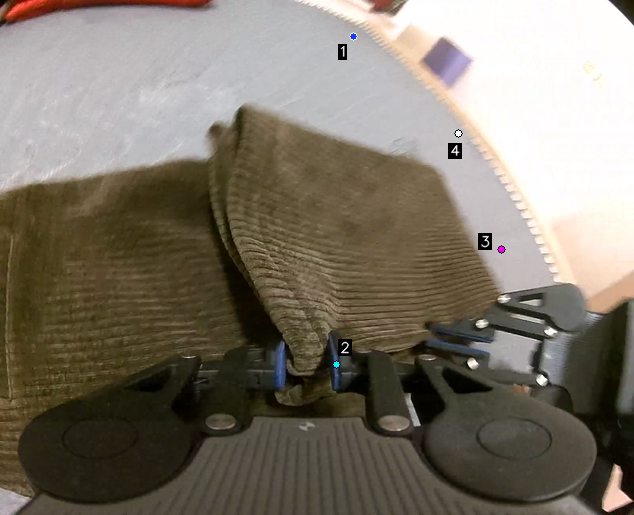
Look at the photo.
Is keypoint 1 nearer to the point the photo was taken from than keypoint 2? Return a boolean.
False
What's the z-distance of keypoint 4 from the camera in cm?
76.3
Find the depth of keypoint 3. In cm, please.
50.9
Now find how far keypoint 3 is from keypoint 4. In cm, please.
46.1
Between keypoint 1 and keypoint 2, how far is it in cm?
115.9
